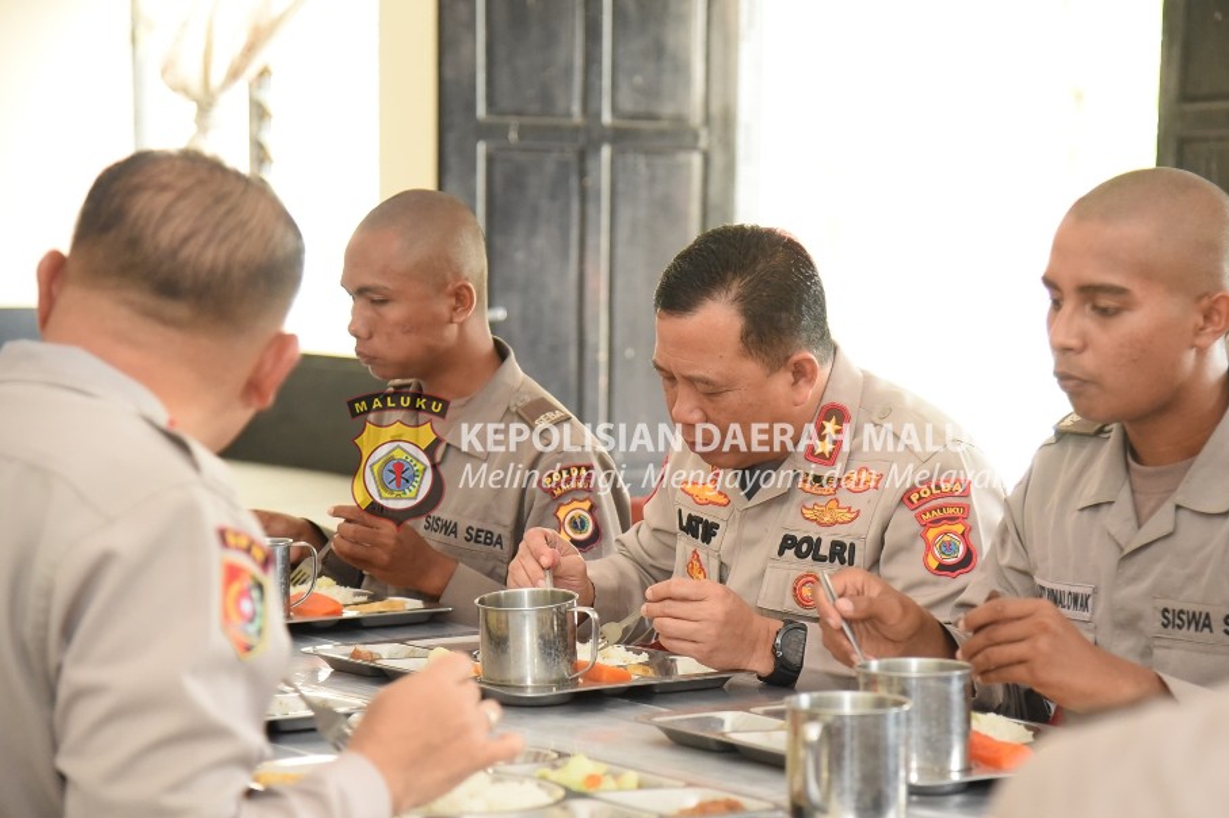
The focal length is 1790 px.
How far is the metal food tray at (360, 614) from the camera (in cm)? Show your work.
Edges: (288, 623), (450, 609)
Physical span ~ 29.4 cm
Apparent span = sqrt((450 - 288)**2 + (623 - 609)**2) = 163 px
Distance from the camera = focal length * physical span / apparent span = 1790 * 29.4 / 163 = 322.9 cm
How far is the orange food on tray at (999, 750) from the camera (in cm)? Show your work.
Edges: (969, 737), (1029, 755)
Physical span ~ 7.4 cm
Apparent span = sqrt((1029 - 969)**2 + (755 - 737)**2) = 63 px
Distance from the camera = focal length * physical span / apparent span = 1790 * 7.4 / 63 = 210.3 cm
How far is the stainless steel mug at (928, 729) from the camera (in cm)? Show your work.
Edges: (913, 657), (913, 784)
Physical span ~ 14.3 cm
Apparent span = 784 - 657 = 127 px
Distance from the camera = focal length * physical span / apparent span = 1790 * 14.3 / 127 = 201.6 cm
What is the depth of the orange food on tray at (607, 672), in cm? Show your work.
Edges: (584, 669), (631, 679)
Physical span ~ 7.0 cm
Apparent span = sqrt((631 - 584)**2 + (679 - 669)**2) = 48 px
Distance from the camera = focal length * physical span / apparent span = 1790 * 7.0 / 48 = 261.0 cm
